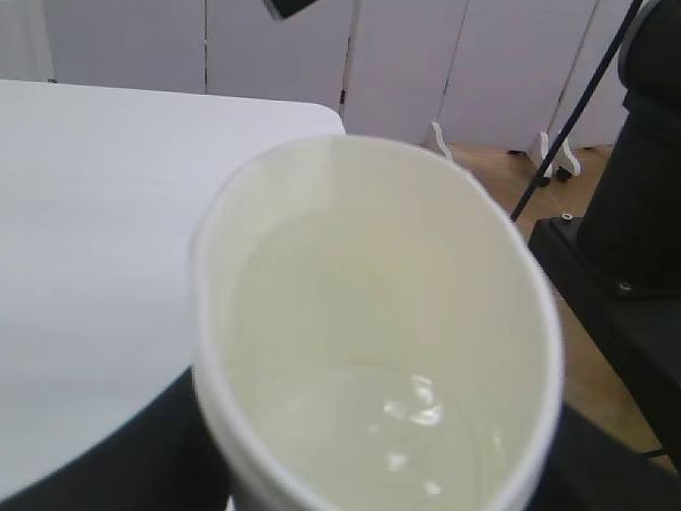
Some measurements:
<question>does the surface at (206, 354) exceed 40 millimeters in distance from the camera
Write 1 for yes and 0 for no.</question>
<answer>1</answer>
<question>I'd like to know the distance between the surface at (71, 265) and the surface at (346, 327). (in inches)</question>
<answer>Roughly 9.3 inches.</answer>
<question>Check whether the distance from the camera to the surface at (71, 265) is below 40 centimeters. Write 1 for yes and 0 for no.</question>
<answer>1</answer>
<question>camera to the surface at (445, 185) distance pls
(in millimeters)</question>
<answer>Roughly 111 millimeters from the viewpoint.</answer>
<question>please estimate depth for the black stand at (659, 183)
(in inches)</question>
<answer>It's 12.5 inches away.</answer>
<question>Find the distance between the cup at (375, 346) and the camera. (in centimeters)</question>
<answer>The camera is 13.4 centimeters from the cup at (375, 346).</answer>
